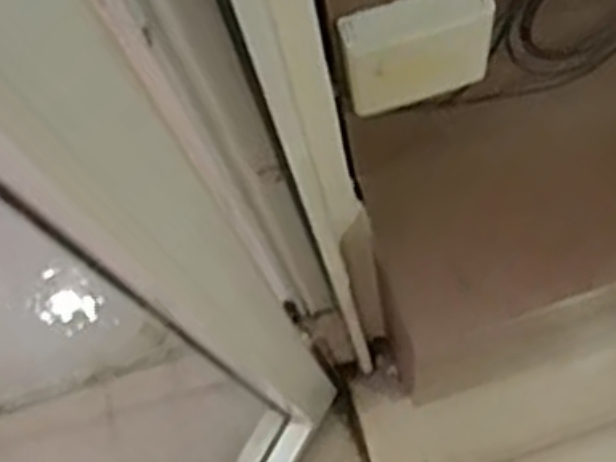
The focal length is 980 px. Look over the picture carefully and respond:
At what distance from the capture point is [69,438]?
1.25 metres

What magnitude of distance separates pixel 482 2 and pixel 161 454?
0.86 meters

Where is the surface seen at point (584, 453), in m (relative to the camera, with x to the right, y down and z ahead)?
(0.330, 0.266, 1.139)

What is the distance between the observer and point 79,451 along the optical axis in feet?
4.09

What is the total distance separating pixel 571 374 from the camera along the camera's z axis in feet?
3.80

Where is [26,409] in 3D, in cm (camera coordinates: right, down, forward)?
(-33.4, 21.5, 125.2)

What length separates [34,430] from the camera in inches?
49.23

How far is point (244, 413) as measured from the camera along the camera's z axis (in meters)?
1.21

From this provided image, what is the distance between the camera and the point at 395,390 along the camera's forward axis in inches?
46.17

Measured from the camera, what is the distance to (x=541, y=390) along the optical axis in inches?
45.63

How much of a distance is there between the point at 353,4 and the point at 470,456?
2.521 feet

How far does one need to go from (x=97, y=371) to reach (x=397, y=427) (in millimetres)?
373

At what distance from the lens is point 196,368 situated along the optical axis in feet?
4.05

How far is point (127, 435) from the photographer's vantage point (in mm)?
1243

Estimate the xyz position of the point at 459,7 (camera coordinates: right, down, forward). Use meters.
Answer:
(0.082, -0.122, 0.521)
